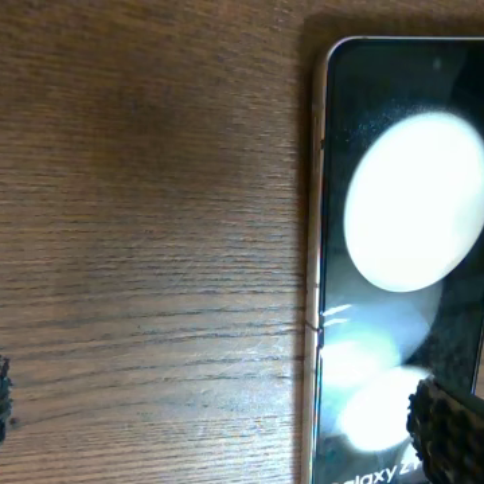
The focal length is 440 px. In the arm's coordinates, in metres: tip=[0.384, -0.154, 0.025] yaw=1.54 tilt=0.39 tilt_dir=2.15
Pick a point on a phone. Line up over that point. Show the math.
Phone: pixel (420, 98)
Going straight down, the gripper lands at: (175, 329)
Offset right in the picture ≈ 0.070 m
Offset up in the picture ≈ 0.066 m
Picture right, in the arm's axes = (cos(yaw), sin(yaw)) = (cos(1.54), sin(1.54)) = (0.031, 1.000)
Picture up, in the arm's axes = (-sin(yaw), cos(yaw)) = (-1.000, 0.031)
Move = offset right × picture right + offset up × picture up = 0.070 × (0.031, 1.000) + 0.066 × (-1.000, 0.031) = (-0.064, 0.072) m
Target = tip + move = (0.384, -0.154) + (-0.064, 0.072) = (0.320, -0.082) m
Distance to move = √((-0.064)² + 0.072²) = 0.096 m
Lined up to begin with (within 0.02 m)? 0.096 ≥ 0.02, so no
